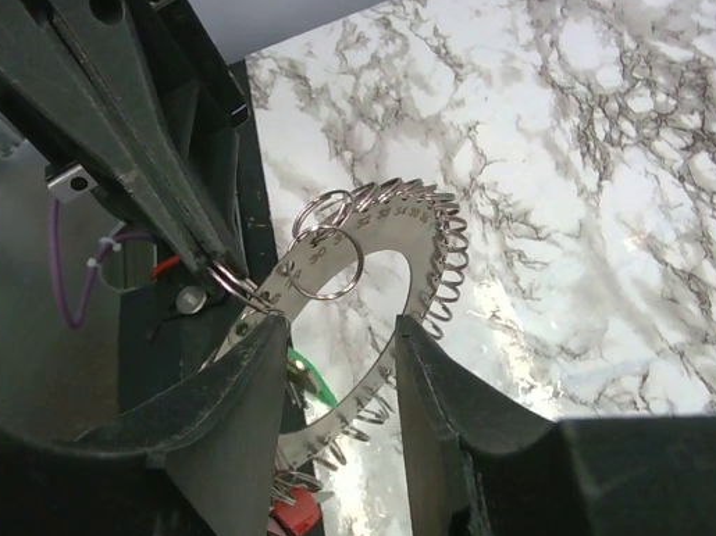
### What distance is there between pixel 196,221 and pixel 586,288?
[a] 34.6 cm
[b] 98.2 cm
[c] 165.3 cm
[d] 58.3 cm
[a]

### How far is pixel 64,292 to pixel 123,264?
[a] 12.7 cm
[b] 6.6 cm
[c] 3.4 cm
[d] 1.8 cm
[b]

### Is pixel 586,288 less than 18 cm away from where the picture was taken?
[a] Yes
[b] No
[b]

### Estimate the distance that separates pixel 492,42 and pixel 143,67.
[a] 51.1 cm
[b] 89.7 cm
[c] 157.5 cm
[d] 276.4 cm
[a]

